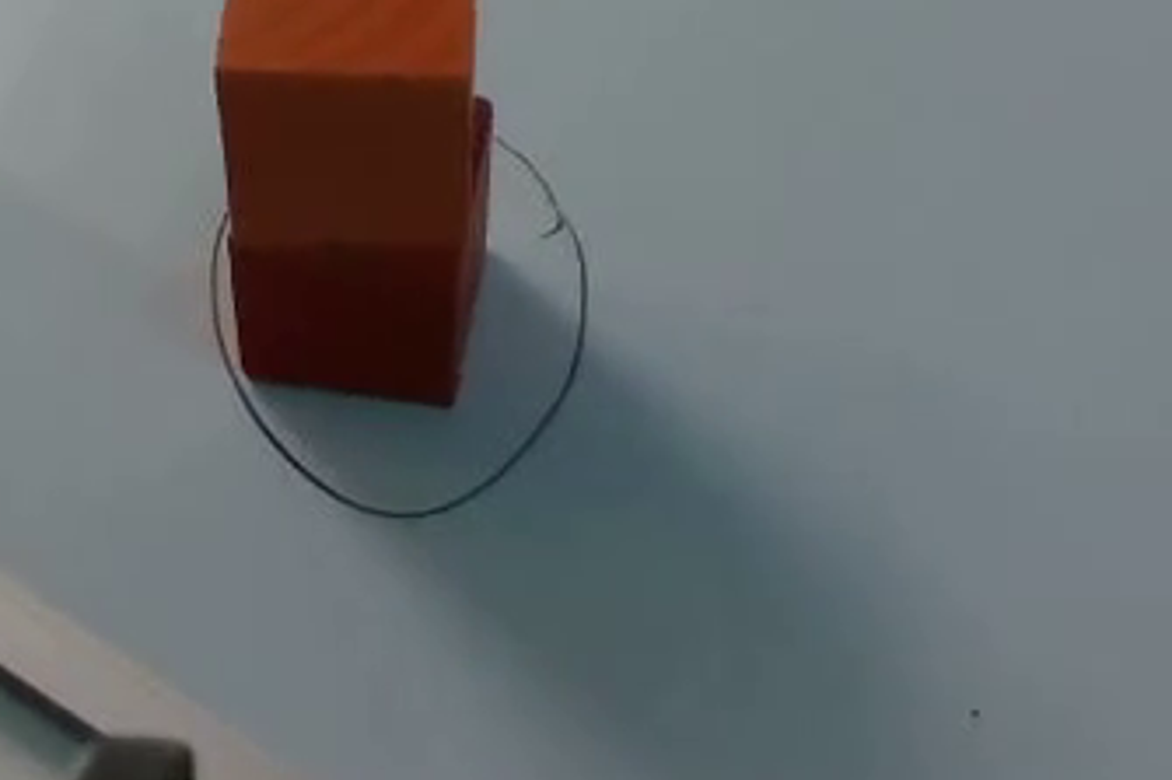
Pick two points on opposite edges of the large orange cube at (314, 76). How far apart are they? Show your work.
True span ≈ 4.9 cm
Edge pixels: (217, 74), (469, 81)
Span in pixels = √((469 - 217)² + (81 - 74)²) = 252 px
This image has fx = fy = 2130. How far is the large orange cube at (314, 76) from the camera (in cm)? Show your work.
Distance from the camera = focal length · true span / span in pixels = 2130 · 4.9 / 252 = 41.4 cm
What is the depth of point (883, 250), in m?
0.507
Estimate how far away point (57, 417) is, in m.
0.484
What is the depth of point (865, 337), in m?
0.490
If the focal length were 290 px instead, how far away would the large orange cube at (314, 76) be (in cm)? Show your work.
Distance from the camera = focal length · true span / span in pixels = 290 · 4.9 / 252 = 5.6 cm
